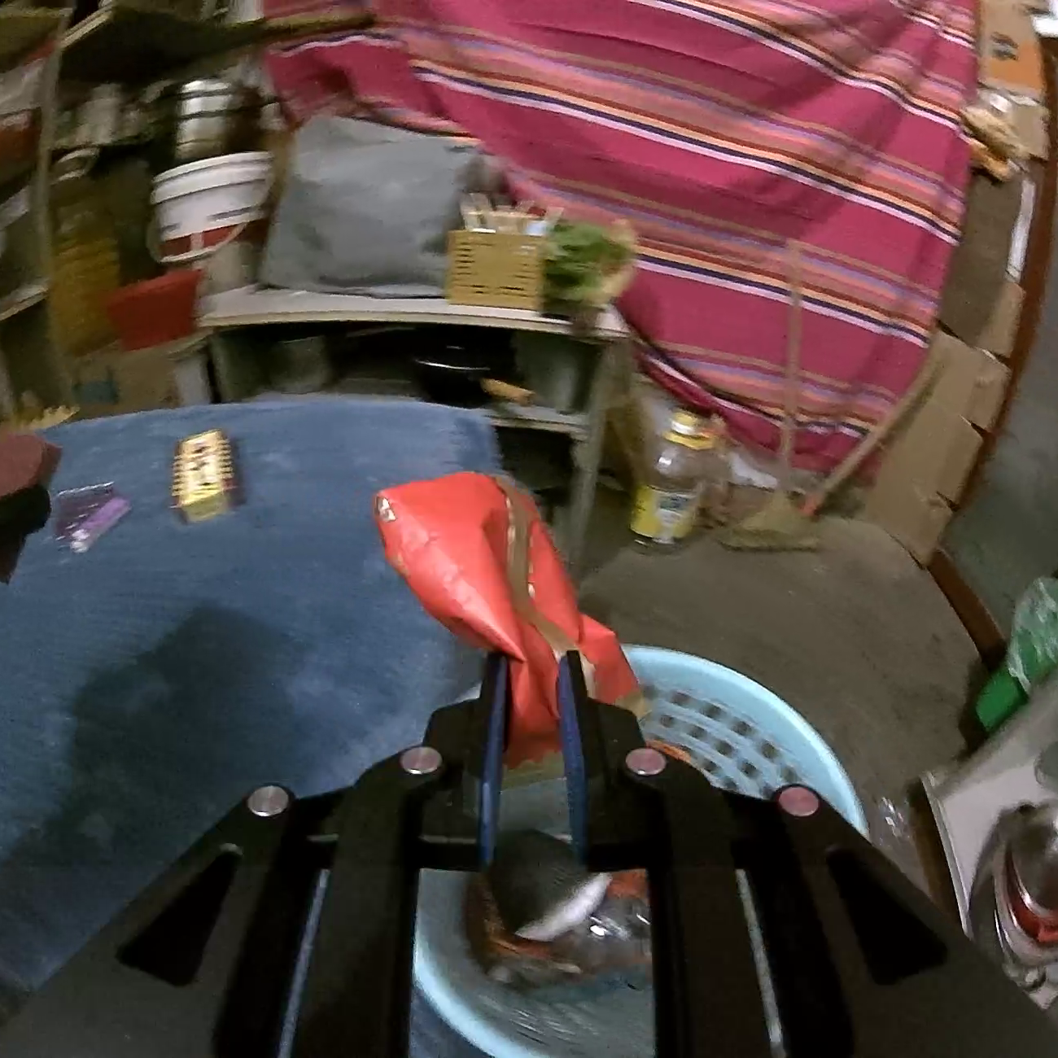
(1) Does sliding the broom at (779, 526) across to the light blue plastic basket at (747, 740) bring it closer to the camera or take it farther from the camera?
Solution: closer
(2) If the light blue plastic basket at (747, 740) is the reference, is the plastic bottle at (666, 504) closer to the camera or farther away?
Solution: farther
(3) The plastic bottle at (666, 504) doesn't move. Which way, right or left, does the red wrapper at (471, 545) need to travel in the image to reach it?
Solution: right
(4) With the red wrapper at (471, 545) as reference, answer right or left: where is the broom at (779, 526) in the image?
Solution: right
(5) To get the broom at (779, 526) to the light blue plastic basket at (747, 740), which way does it have to go in the frame: down or up?
Solution: down
(6) To get to the red wrapper at (471, 545), which way along the depth axis does the broom at (779, 526) move, closer to the camera or farther from it?
Solution: closer
